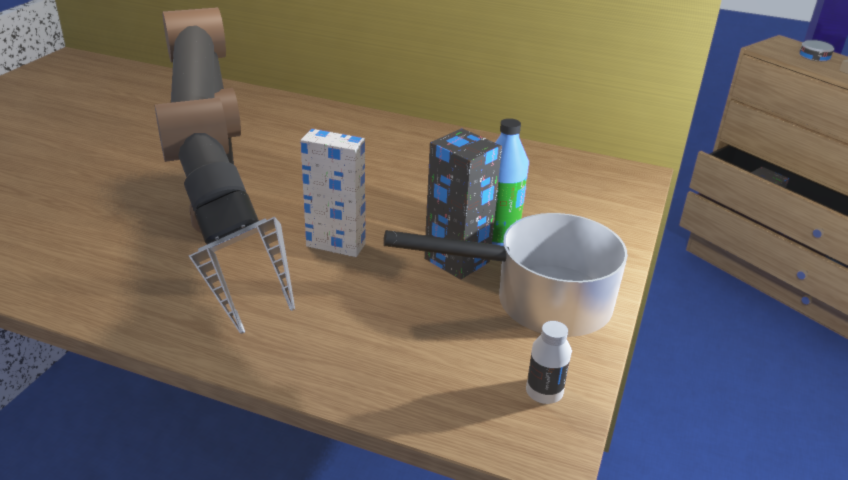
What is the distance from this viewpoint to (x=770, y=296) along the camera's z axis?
8.156 feet

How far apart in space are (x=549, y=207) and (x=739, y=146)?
51.30 inches

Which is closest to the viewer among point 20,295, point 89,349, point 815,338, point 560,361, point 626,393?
point 560,361

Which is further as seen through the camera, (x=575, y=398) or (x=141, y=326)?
(x=141, y=326)

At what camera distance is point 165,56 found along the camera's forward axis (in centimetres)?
179.4

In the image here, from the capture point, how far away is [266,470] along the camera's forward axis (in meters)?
1.843

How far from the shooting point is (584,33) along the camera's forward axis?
1421mm

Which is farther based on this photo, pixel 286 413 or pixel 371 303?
pixel 371 303

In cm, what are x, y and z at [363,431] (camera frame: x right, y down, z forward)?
(-7.1, 22.4, 91.8)

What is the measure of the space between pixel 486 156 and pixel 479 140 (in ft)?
0.126

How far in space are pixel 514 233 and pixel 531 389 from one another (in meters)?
0.258

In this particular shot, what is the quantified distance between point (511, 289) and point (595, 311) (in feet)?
0.382

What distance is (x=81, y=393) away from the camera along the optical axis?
2.024 meters

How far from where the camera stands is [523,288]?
1057mm

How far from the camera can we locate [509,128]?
3.746 ft

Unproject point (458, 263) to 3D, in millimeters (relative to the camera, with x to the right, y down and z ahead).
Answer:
(51, 35, 1160)

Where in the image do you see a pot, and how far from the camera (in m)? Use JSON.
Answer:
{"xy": [549, 256], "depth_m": 1.196}

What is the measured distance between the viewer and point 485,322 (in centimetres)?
109.2
